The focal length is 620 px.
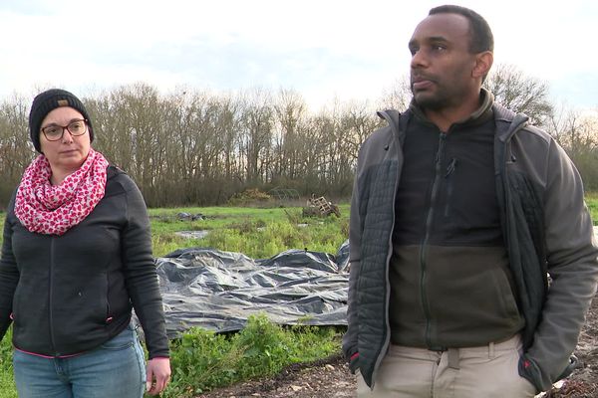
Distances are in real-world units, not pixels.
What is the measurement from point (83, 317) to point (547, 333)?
67.9 inches

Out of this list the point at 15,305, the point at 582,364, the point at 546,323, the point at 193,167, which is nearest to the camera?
the point at 546,323

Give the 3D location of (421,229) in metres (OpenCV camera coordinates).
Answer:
(0.44, 0.11, 2.24)

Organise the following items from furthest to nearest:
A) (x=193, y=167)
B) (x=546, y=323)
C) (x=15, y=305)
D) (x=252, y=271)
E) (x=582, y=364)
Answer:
1. (x=193, y=167)
2. (x=252, y=271)
3. (x=582, y=364)
4. (x=15, y=305)
5. (x=546, y=323)

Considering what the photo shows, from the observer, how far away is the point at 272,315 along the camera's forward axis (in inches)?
280

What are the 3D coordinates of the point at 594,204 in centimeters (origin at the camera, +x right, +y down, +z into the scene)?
(1405, 26, 2962)

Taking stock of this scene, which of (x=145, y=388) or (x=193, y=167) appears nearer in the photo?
(x=145, y=388)

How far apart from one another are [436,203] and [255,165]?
4929 centimetres

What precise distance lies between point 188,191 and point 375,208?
45.7m

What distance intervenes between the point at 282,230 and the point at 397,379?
13.0m

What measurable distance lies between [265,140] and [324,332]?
4515 centimetres

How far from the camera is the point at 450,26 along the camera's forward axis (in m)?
2.22

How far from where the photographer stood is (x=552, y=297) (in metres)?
2.19

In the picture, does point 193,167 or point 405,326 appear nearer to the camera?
point 405,326

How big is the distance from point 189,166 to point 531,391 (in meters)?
47.3

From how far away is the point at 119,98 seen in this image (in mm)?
43406

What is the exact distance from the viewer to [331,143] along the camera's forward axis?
50344 mm

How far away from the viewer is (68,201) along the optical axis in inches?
98.8

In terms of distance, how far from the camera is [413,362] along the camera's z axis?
2.26m

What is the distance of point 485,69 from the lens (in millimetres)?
2287

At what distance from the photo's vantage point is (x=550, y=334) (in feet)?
6.95

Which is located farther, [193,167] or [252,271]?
[193,167]

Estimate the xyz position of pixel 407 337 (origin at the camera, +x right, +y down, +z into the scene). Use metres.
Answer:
(0.39, 0.50, 2.25)
